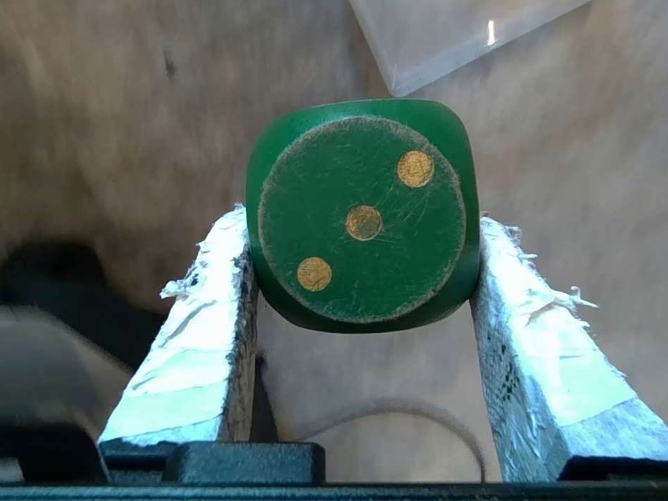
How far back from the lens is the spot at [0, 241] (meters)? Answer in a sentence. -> The spot at [0, 241] lies at roughly 0.58 meters from the camera.
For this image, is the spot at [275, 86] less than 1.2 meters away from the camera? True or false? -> True
